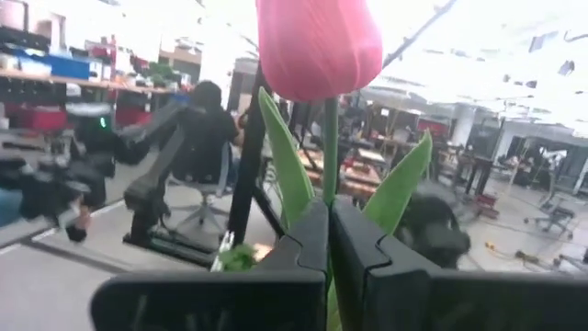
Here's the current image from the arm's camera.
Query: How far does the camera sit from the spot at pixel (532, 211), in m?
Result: 4.269
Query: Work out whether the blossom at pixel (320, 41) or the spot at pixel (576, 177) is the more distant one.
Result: spot at pixel (576, 177)
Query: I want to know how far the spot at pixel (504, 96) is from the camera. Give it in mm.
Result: 4501
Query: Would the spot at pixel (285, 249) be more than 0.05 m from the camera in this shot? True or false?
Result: True.
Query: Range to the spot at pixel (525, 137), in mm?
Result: 4494
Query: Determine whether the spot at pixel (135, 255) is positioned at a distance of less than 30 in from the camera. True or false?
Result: False.
